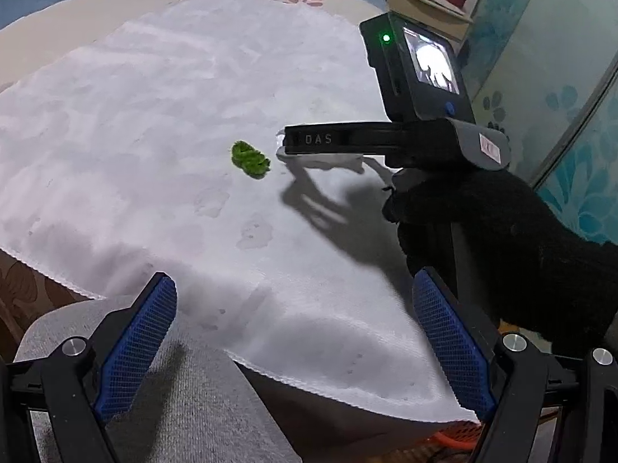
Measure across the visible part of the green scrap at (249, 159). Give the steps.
Actual span ≈ 3.6 cm
Opposite edges: (232, 146), (266, 173)
Span in the image = √((266 - 232)² + (173 - 146)²) = 43 px
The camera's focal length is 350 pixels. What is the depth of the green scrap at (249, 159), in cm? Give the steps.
Distance = focal length × actual span / span in the image = 350 × 3.6 / 43 = 29.3 cm
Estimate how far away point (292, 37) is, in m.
0.62
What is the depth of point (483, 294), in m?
0.17
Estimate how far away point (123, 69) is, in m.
0.40
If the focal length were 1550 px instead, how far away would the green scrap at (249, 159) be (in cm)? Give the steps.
Distance = focal length × actual span / span in the image = 1550 × 3.6 / 43 = 129.8 cm
